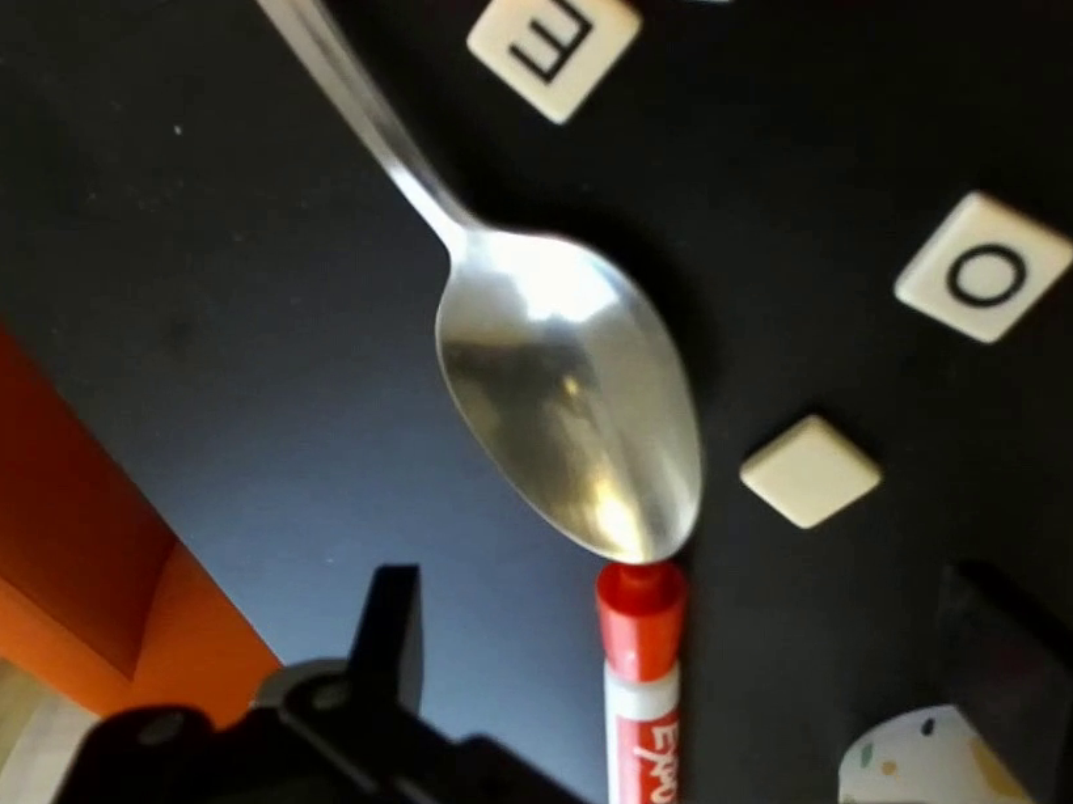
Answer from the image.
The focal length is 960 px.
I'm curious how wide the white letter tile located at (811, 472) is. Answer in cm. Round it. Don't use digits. Two centimetres
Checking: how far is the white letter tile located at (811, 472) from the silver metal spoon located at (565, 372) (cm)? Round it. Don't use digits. Five centimetres
